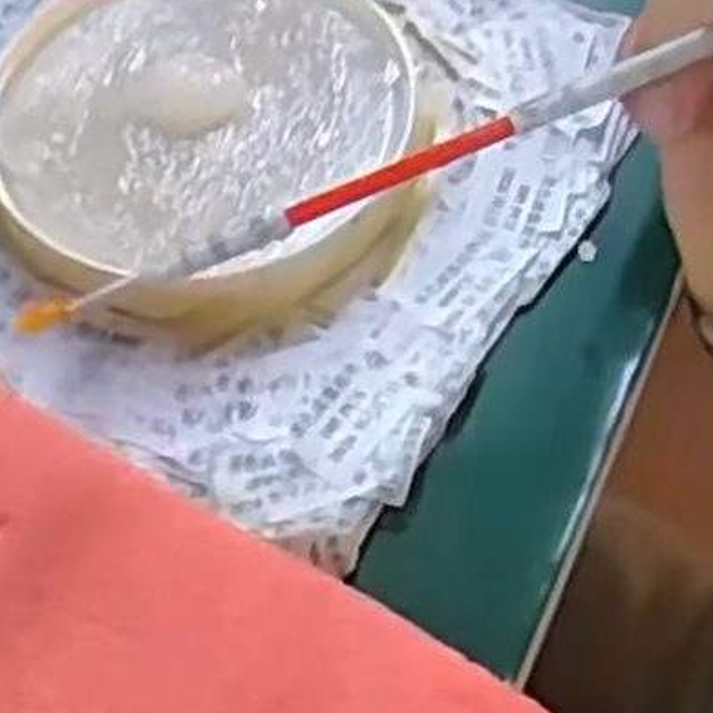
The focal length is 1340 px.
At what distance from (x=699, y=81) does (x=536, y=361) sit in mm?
86

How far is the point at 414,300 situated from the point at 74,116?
0.355ft

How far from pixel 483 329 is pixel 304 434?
55mm

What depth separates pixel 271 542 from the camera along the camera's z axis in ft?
1.040

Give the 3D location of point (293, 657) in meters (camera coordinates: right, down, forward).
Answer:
(-0.013, 0.065, 0.300)

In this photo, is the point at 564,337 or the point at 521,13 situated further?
the point at 521,13

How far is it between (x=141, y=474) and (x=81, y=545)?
23 millimetres

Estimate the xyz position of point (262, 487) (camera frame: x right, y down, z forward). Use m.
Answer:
(-0.022, 0.031, 0.329)

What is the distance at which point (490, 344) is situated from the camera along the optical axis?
347 millimetres

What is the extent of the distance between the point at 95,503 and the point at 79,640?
3.2 cm

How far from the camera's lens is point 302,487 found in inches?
12.89

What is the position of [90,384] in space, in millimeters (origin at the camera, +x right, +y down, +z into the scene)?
(-67, 7, 344)

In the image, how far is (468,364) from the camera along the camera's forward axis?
1.122 ft

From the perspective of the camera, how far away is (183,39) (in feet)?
1.266

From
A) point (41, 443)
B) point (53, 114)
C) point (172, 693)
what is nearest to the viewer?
point (172, 693)

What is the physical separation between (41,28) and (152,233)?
8.0cm

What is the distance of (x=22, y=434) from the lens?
0.331 m

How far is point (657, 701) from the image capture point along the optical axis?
0.590m

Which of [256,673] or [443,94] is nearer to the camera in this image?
[256,673]

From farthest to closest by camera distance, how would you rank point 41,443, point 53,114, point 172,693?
point 53,114, point 41,443, point 172,693

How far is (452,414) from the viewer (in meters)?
0.336

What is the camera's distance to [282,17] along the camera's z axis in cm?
38.8
